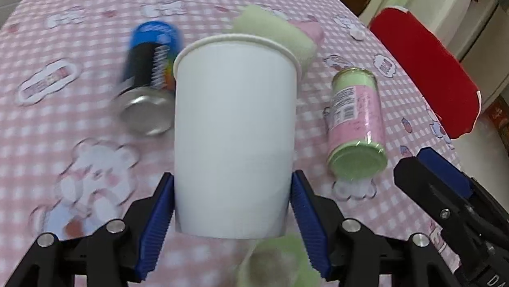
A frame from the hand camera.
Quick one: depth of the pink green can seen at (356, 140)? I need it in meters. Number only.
0.218

